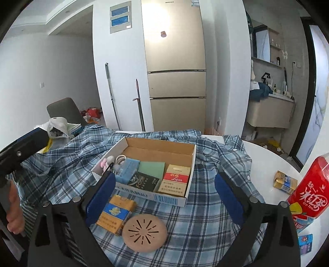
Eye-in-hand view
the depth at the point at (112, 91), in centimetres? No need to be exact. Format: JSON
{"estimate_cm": 166}

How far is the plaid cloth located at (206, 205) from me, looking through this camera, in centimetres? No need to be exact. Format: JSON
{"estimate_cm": 23}

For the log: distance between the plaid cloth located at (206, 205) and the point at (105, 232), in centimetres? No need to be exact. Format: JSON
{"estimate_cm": 22}

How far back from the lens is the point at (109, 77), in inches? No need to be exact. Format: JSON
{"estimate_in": 61}

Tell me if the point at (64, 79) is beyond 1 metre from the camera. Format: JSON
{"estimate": true}

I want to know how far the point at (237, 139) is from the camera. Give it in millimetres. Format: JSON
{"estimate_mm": 396}

